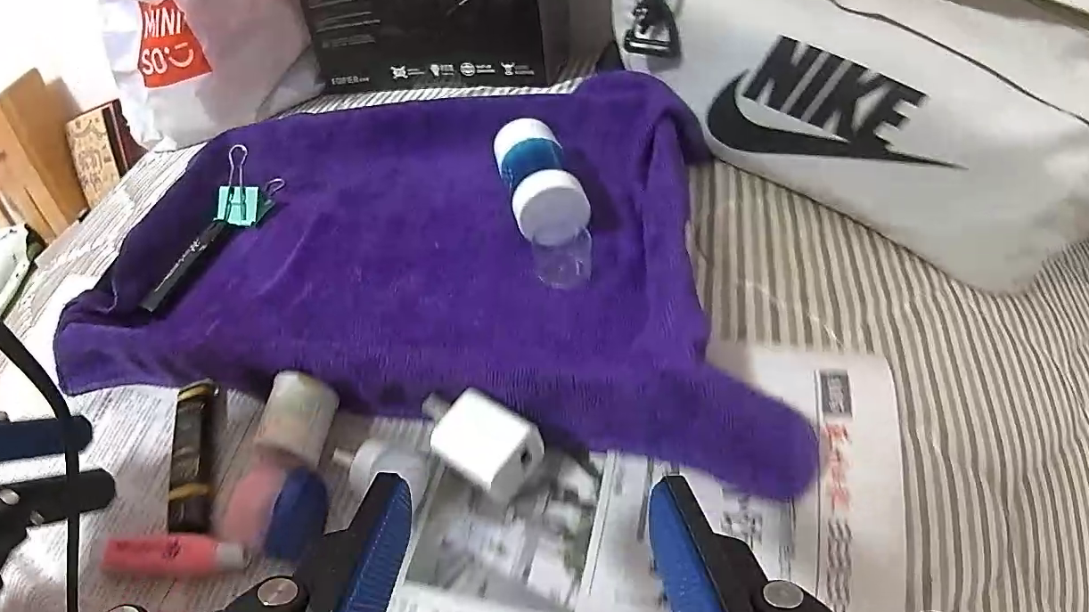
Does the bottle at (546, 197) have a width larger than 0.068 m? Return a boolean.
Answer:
false
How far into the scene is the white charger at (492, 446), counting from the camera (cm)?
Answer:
17.9 cm
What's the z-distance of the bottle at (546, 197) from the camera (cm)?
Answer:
24.7 cm
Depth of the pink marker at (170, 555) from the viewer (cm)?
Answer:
17.4 cm
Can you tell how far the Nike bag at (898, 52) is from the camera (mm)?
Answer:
190 mm
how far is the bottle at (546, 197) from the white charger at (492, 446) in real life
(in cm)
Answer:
12.4 cm
